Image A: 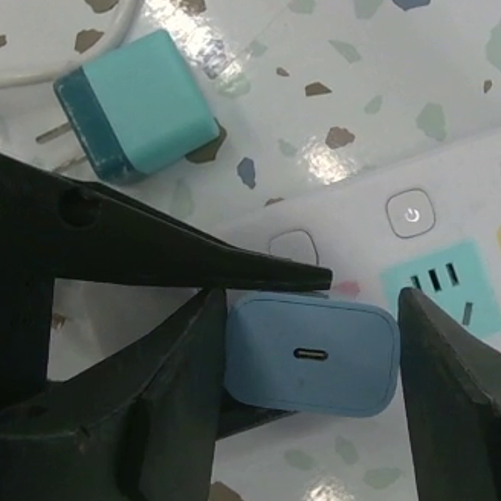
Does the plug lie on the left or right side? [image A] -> Left
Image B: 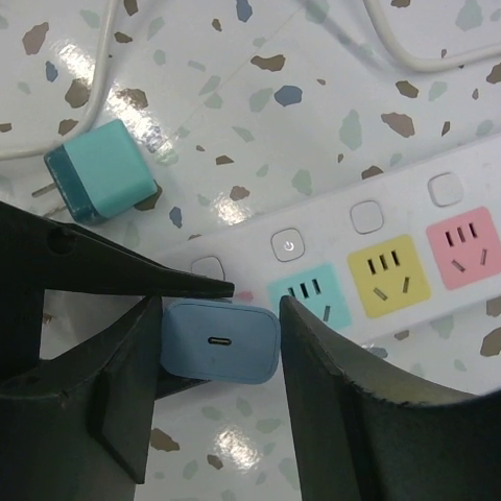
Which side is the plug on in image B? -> Left
